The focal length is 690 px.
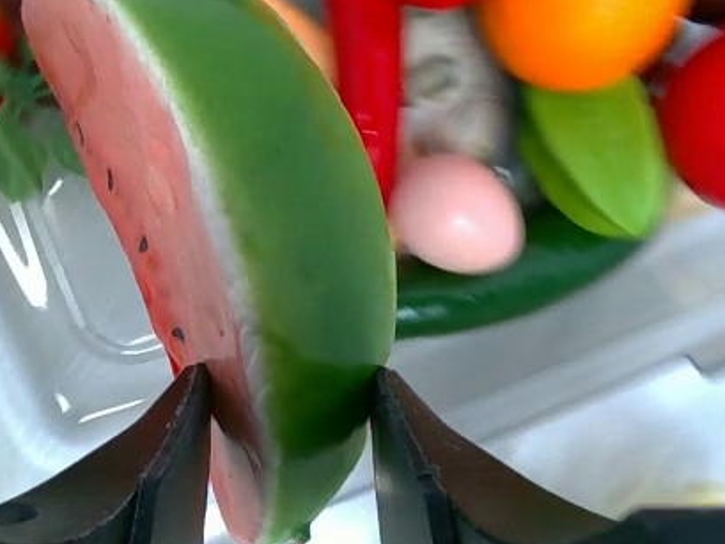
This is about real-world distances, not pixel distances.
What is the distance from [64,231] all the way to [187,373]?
20.1 centimetres

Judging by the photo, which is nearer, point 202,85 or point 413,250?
point 202,85

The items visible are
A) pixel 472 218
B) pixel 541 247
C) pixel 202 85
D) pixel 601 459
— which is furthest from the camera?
pixel 601 459

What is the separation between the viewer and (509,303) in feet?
1.044

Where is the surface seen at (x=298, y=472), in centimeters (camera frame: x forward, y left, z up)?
(13.1, 1.2, -3.9)

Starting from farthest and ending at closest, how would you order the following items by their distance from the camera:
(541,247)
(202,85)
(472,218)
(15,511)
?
1. (541,247)
2. (472,218)
3. (202,85)
4. (15,511)

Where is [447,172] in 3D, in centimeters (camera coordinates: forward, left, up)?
(28.5, -3.4, 4.0)

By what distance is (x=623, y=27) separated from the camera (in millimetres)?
264

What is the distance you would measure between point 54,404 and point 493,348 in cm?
22.1

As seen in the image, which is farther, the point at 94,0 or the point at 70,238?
the point at 70,238

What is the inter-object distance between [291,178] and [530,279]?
22.1 cm

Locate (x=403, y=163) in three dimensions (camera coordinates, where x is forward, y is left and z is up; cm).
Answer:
(29.7, -1.7, 4.6)

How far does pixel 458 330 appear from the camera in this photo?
1.051 ft

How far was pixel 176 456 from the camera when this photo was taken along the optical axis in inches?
3.78

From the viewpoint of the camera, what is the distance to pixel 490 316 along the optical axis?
1.045ft

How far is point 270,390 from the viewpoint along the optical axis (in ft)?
0.390

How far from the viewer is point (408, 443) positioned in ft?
0.333

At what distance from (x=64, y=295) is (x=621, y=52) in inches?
10.04

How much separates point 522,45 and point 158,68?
0.638 feet

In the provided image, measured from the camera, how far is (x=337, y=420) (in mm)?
132

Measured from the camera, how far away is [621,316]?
1.276 feet

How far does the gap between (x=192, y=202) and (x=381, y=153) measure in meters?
0.177

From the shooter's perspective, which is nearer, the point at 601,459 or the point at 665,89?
the point at 665,89
